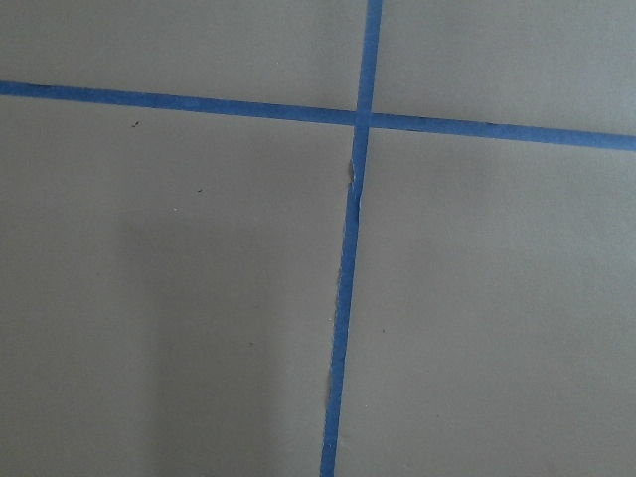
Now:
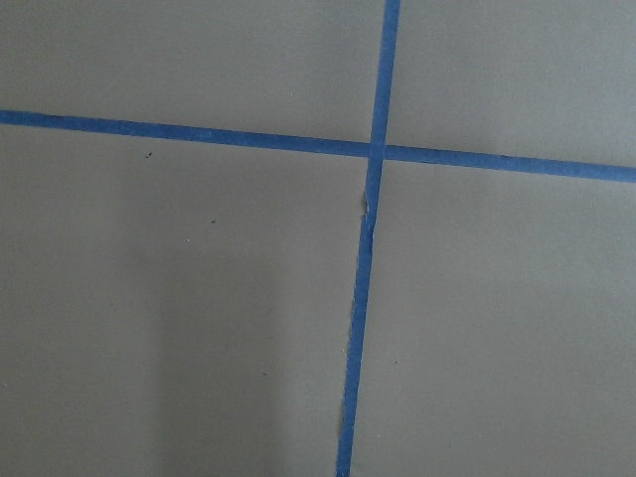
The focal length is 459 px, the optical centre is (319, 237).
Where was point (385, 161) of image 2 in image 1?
[370, 129]
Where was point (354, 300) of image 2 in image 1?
[340, 269]
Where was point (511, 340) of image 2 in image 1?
[498, 308]
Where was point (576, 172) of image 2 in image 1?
[562, 139]
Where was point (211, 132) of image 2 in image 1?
[197, 101]
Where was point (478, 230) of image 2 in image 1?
[464, 197]
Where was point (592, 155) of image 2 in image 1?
[577, 122]
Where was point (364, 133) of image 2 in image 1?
[350, 101]
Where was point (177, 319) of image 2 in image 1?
[163, 289]
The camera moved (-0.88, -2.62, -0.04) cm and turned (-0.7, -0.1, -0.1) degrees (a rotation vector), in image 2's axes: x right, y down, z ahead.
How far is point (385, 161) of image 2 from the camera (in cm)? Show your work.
Match in image 1: (370, 129)
Lens distortion: small
With the camera's turn undone = (370, 129) rotated by (0.7, 0.1, 0.1) degrees = (371, 123)
Shift in y = 123 − 161 = -38 px
Pixels from centre = 123 − 237 = -114 px
Depth = (focal length × move down − pixels from centre × move ahead) / shift = (459 × (-2.62) − (-114) × (-0.04)) / (-38) = (-1202.58 − 4.56) / (-38) = -1207.14 / (-38) = 31.8 cm
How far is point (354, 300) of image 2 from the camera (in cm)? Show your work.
Match in image 1: (340, 269)
Lens distortion: small
With the camera's turn undone = (340, 269) rotated by (0.7, 0.1, 0.1) degrees = (341, 263)
Shift in y = 263 − 300 = -37 px
Pixels from centre = 263 − 237 = 26 px
Depth = (focal length × move down − pixels from centre × move ahead) / shift = (459 × (-2.62) − 26 × (-0.04)) / (-37) = (-1202.58 − (-1.04)) / (-37) = -1201.54 / (-37) = 32.5 cm
